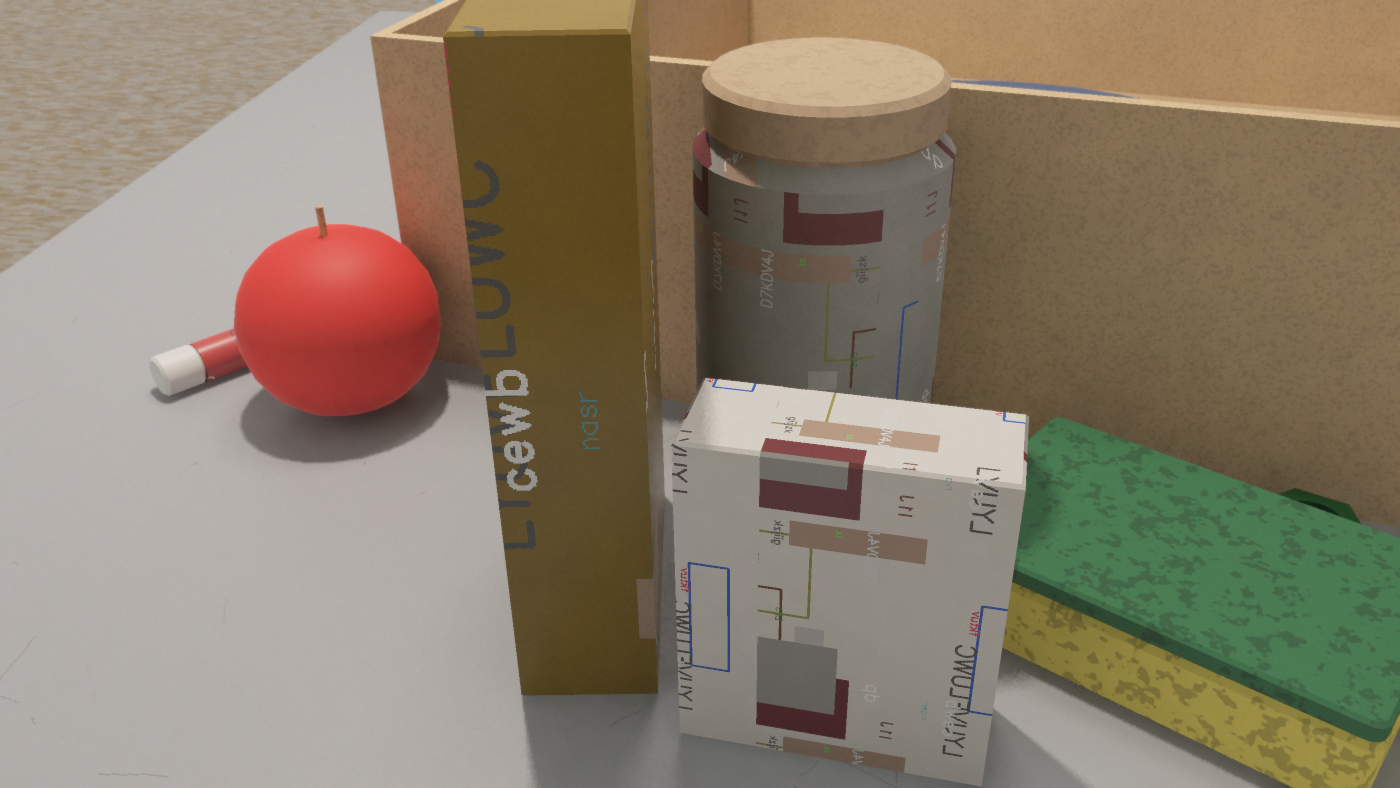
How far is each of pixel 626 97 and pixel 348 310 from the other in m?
0.190

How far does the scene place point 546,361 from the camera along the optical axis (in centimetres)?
26.6

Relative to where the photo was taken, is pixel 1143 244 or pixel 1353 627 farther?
pixel 1143 244

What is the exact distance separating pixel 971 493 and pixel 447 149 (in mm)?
242

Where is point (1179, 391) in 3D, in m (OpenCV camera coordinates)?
(0.144, -0.001, 0.374)

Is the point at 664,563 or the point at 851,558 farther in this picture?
the point at 664,563

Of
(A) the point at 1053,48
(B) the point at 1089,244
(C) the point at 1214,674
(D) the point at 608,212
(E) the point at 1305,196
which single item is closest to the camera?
(D) the point at 608,212

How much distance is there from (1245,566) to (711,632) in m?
0.136

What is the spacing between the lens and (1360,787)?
275mm

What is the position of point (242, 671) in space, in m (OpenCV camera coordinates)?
(-0.119, 0.072, 0.326)

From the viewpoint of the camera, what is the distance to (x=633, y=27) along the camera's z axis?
9.50 inches

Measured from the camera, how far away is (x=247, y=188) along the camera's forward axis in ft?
2.025

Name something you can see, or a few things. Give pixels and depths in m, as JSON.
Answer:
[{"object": "box", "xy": [567, 326], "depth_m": 0.261}]

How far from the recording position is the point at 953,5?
2.381 feet

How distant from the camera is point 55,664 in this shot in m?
0.329

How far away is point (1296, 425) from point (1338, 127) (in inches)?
3.55

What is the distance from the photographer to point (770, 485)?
0.853ft

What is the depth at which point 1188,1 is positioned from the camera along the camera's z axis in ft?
2.241
